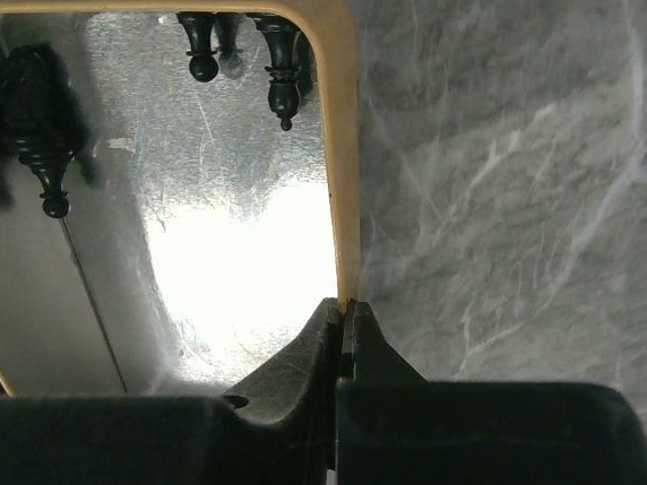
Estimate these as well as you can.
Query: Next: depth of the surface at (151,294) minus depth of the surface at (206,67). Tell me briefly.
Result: By about 2.5 inches.
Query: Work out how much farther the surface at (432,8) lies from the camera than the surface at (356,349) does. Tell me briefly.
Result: About 2.2 inches further away.
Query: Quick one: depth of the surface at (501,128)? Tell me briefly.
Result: Roughly 7.0 inches from the viewpoint.
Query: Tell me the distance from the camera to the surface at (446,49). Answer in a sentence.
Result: It's about 6.4 inches away.
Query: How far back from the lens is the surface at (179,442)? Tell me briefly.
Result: Depth: 1.3 inches.
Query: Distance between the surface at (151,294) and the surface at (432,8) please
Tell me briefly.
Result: Looks like 6.3 inches.
